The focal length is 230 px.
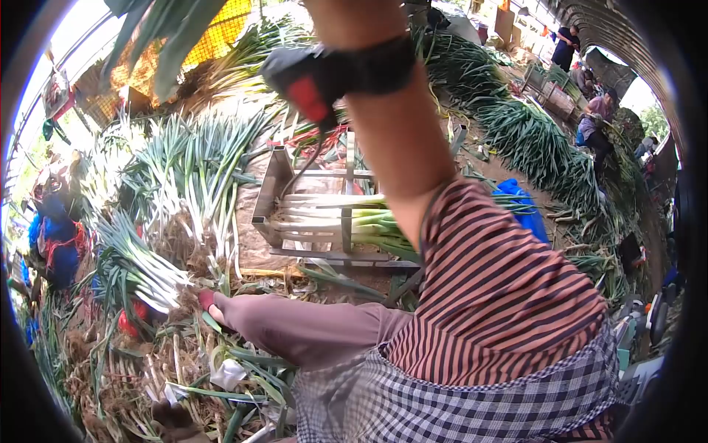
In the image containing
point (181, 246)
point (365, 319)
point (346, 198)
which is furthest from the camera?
point (181, 246)

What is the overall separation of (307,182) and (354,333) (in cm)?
78.1

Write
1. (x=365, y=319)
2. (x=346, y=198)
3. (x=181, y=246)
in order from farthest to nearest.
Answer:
(x=181, y=246) > (x=346, y=198) > (x=365, y=319)

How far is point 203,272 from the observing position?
821 mm

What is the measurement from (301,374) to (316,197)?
0.549 meters

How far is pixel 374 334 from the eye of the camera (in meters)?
0.438

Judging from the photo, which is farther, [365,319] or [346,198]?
[346,198]

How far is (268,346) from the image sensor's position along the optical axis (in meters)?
0.419

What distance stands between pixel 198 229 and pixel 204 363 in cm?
58.4

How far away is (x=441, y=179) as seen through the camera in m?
0.215

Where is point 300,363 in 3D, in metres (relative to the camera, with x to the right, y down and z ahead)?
(-0.108, 0.325, 0.437)

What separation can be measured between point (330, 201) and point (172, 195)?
2.507ft

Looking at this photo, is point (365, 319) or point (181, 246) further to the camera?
point (181, 246)

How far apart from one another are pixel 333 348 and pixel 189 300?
683 mm

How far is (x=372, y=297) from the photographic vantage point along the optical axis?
2.753 ft

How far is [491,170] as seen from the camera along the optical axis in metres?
1.163

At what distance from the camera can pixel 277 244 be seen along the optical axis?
0.725 m

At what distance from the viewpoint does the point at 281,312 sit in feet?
1.387

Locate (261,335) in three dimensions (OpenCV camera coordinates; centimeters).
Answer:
(-18.1, 23.9, 40.7)

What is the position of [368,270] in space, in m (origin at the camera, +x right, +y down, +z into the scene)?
(0.084, 0.197, 0.884)

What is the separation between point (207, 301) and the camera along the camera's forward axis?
29.20 inches

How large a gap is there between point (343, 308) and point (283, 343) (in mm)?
153

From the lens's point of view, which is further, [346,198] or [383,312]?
[346,198]
